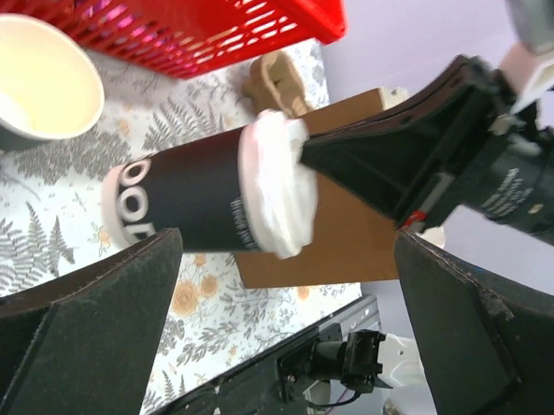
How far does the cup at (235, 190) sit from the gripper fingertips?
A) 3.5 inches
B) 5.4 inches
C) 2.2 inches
C)
